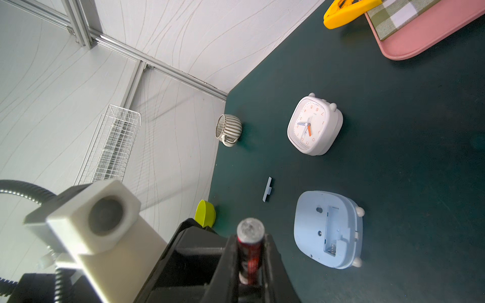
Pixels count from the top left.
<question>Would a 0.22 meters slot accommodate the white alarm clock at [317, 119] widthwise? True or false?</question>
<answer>True</answer>
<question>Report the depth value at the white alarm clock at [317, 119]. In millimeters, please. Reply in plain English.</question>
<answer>The distance from the camera to the white alarm clock at [317, 119] is 294 millimeters.</answer>
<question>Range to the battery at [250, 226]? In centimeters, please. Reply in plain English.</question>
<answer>Looking through the camera, the battery at [250, 226] is about 8.4 centimeters away.</answer>
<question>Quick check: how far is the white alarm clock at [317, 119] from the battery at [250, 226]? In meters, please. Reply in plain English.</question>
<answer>Between the white alarm clock at [317, 119] and the battery at [250, 226], the distance is 0.256 meters.</answer>
